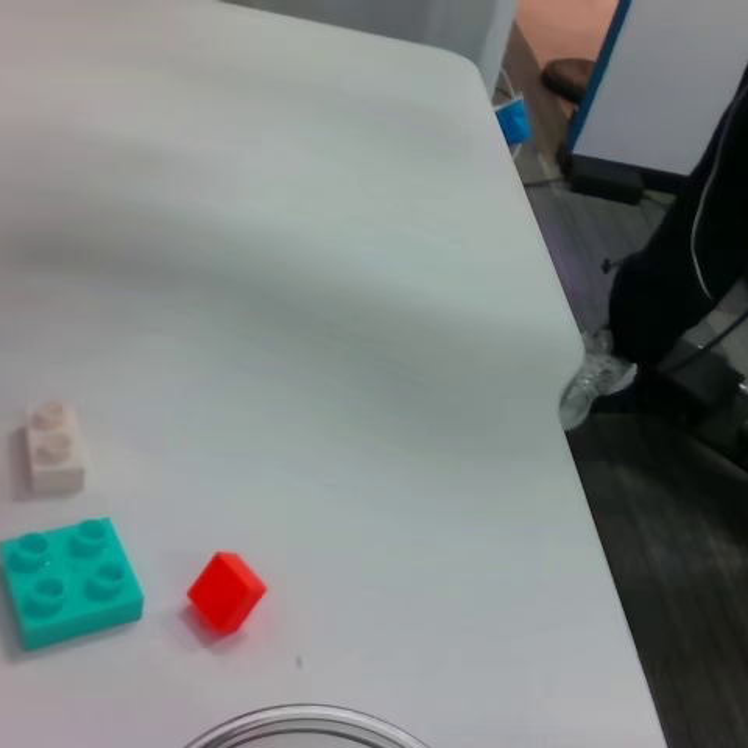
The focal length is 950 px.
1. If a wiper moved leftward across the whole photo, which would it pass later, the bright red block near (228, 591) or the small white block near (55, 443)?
the small white block
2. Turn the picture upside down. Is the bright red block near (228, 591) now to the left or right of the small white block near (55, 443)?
left
